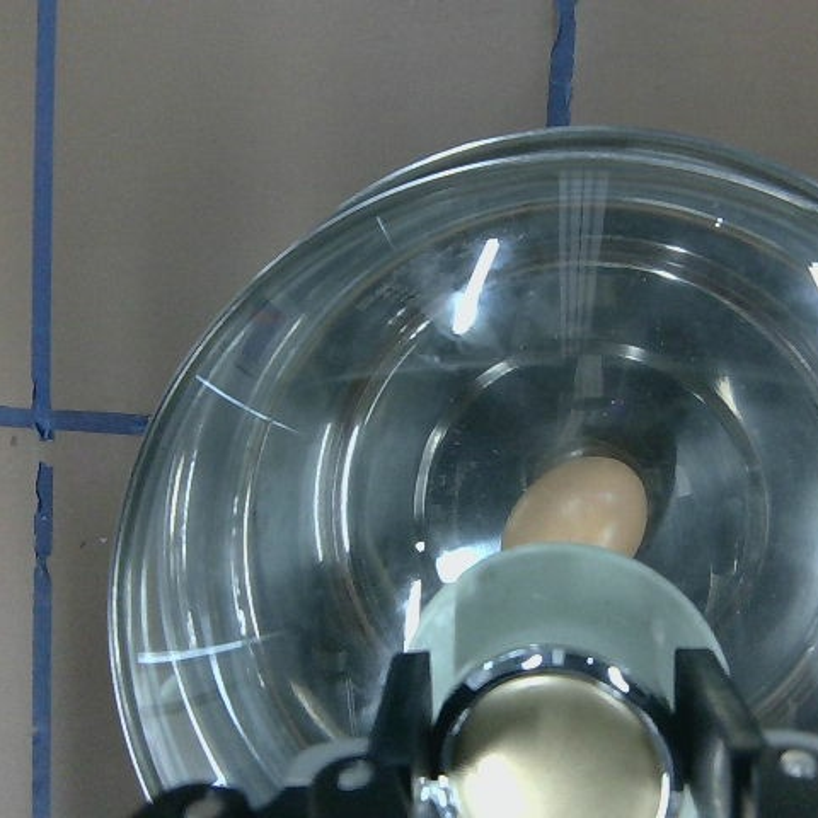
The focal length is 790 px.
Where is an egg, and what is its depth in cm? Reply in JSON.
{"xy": [588, 501], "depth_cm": 28.3}
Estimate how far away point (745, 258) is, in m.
0.232
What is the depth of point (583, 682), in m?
0.144
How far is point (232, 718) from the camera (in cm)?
23.2
